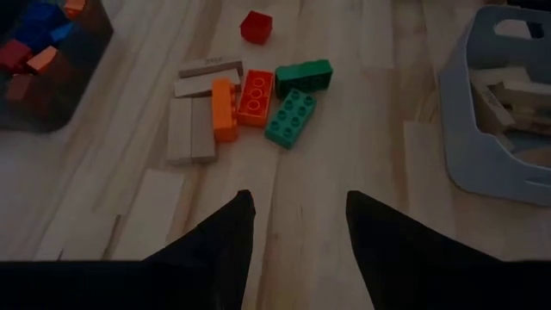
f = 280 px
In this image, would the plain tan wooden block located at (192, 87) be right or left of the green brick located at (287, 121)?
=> Left
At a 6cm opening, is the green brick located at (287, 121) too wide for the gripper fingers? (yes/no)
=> No
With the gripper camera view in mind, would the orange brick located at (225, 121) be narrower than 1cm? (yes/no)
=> No
